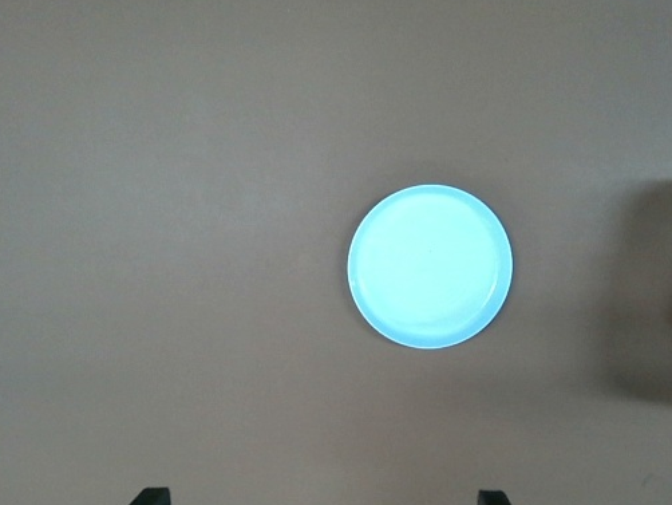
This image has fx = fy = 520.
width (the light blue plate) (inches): 7.3
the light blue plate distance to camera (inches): 23.6
